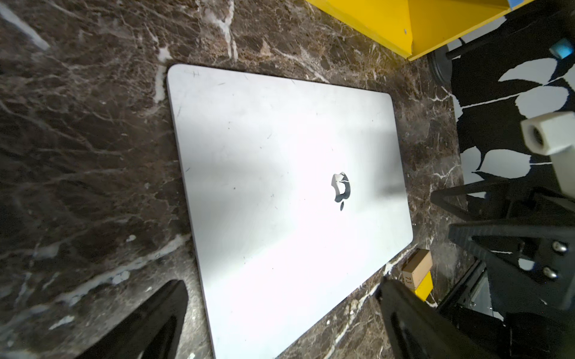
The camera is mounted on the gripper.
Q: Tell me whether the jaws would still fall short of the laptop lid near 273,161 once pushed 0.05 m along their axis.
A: Yes.
